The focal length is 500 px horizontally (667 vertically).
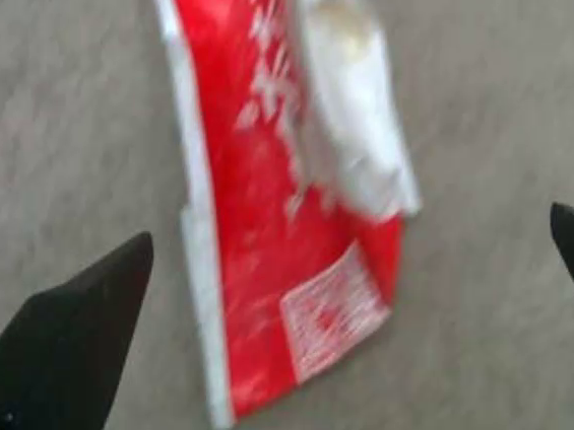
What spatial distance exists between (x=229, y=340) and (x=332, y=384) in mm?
41

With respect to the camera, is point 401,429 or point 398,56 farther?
point 398,56

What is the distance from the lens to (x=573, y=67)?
0.234 meters

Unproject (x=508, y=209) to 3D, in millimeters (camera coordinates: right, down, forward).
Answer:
(97, -2, 214)

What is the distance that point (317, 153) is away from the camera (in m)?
0.201

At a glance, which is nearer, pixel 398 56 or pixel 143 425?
pixel 143 425

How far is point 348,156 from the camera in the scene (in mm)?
193

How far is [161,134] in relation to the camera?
8.35 inches

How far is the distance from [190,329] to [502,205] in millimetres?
137

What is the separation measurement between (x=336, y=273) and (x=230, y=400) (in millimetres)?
52

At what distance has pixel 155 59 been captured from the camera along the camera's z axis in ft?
0.724

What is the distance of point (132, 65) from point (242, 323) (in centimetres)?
9.9

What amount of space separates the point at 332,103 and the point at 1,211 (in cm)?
13.4

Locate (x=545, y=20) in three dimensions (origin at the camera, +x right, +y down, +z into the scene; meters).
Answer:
(0.130, -0.073, 0.240)

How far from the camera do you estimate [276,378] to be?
0.605ft

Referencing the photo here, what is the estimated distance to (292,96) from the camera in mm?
210

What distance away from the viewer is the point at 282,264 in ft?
0.636

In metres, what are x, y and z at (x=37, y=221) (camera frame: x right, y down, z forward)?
(-0.097, 0.002, 0.199)

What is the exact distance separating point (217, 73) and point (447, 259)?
114 mm

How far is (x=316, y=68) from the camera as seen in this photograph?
202 millimetres
